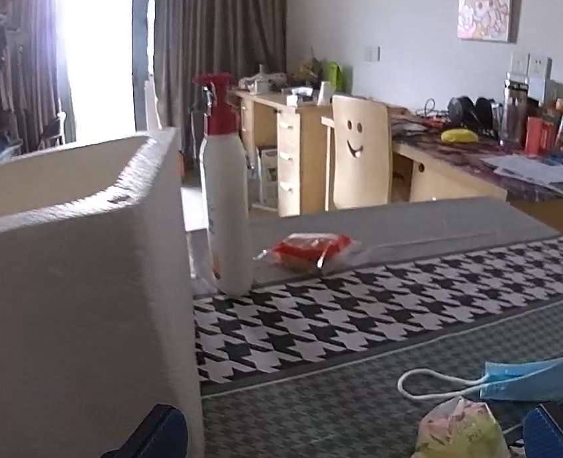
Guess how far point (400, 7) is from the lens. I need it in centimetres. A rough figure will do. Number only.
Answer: 183
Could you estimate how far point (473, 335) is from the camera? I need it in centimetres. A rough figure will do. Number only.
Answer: 30
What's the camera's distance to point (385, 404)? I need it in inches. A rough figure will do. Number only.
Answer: 10
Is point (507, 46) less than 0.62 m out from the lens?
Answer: nope
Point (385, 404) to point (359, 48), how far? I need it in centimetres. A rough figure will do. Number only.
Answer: 242
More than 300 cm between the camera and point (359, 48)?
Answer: nope
